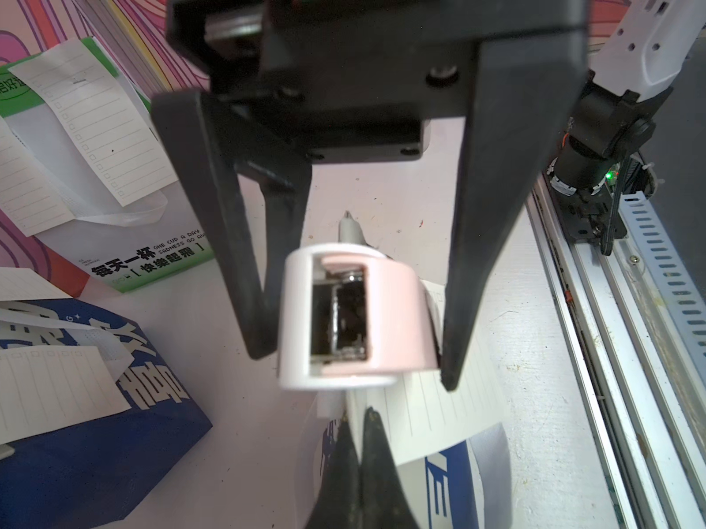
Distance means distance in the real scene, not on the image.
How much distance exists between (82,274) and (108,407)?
0.385 metres

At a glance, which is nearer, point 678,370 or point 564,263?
point 678,370

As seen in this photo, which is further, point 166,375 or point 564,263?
point 564,263

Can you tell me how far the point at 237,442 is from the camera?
1.142 feet

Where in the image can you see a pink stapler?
(343, 316)

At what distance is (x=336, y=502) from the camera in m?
0.062

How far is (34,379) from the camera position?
8.51 inches

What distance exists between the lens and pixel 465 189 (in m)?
0.072

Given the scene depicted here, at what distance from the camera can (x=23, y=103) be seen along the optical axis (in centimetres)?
29.4

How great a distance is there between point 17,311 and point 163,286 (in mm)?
209

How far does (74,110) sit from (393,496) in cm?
42.3

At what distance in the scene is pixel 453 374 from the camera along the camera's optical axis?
0.301 ft

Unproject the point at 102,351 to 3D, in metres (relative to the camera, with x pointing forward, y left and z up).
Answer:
(0.287, 0.239, -0.077)

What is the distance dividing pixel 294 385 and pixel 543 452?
340 millimetres

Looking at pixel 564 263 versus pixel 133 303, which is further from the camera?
pixel 133 303

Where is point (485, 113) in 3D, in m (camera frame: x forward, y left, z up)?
(0.065, -0.029, 0.031)

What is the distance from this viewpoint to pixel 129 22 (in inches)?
22.08

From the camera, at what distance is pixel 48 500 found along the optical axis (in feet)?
0.747
